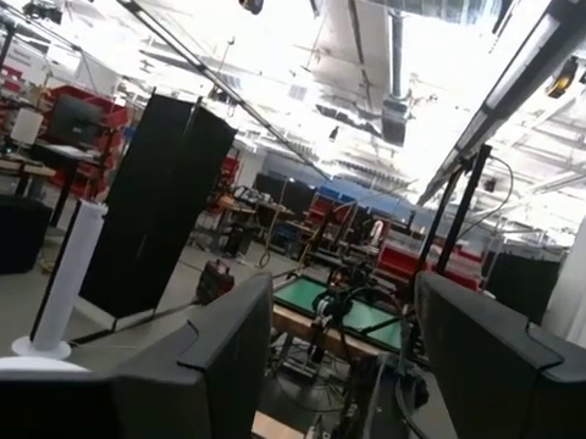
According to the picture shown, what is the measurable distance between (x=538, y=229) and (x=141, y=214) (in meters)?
4.926

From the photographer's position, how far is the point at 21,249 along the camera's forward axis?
334.6 cm

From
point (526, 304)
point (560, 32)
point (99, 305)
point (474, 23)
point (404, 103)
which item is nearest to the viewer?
point (560, 32)

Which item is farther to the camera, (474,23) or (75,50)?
(75,50)

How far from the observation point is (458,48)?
140.68 inches

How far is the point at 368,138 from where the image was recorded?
19.437 feet

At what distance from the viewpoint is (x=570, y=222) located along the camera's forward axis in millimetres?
5099

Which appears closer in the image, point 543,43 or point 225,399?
point 225,399

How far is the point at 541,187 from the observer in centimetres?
515.6

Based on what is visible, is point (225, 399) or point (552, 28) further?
point (552, 28)

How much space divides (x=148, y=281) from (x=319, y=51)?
3.515 meters

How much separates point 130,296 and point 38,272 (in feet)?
3.398

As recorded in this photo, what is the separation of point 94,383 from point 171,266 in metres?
3.684

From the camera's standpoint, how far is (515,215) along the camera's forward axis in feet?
17.560

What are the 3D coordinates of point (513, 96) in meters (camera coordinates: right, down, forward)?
(1.411, -0.786, 2.449)

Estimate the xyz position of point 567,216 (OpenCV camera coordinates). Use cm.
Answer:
(371.6, -4.2, 512.5)

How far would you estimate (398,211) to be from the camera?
5740 mm

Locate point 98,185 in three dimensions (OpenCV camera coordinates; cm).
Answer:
(-231.5, -40.0, 482.4)

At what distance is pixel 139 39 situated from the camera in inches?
226.54

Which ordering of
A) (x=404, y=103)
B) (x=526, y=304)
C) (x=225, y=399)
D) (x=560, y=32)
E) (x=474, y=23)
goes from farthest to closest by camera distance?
(x=404, y=103) → (x=526, y=304) → (x=474, y=23) → (x=560, y=32) → (x=225, y=399)

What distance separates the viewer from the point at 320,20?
4387 millimetres

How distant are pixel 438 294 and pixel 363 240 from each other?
209.52 inches

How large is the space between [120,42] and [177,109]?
335.7 centimetres
